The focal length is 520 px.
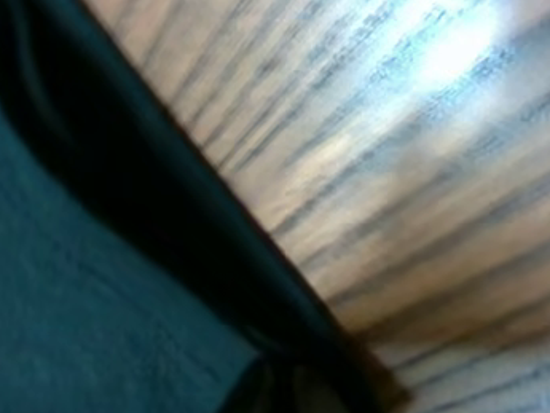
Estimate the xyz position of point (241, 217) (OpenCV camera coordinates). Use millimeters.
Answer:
(-7, 2, 103)

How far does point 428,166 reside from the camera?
8.3 cm

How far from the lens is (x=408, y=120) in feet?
0.267

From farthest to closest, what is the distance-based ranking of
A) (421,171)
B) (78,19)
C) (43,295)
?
(43,295) > (78,19) > (421,171)

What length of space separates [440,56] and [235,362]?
0.075 meters

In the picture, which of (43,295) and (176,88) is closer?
(176,88)

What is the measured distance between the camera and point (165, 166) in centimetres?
10.7

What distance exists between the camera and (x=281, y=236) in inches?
3.95

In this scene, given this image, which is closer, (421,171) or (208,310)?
(421,171)

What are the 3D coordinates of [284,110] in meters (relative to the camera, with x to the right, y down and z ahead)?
(0.002, -0.017, 0.091)

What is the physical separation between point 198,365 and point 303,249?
4.1cm

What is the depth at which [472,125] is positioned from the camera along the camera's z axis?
7.7cm

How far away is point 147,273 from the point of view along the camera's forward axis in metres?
0.118

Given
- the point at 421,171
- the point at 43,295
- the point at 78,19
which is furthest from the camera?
the point at 43,295

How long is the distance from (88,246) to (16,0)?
56mm

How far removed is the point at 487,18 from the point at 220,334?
8.0 centimetres

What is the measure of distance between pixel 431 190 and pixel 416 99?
0.049 ft

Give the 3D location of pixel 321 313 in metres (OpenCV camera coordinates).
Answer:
(0.009, 0.021, 0.102)

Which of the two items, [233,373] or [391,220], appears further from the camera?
[233,373]

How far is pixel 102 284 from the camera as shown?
0.411ft

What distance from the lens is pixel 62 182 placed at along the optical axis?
0.121 meters

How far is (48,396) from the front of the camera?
5.92 inches

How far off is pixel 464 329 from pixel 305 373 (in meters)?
0.029
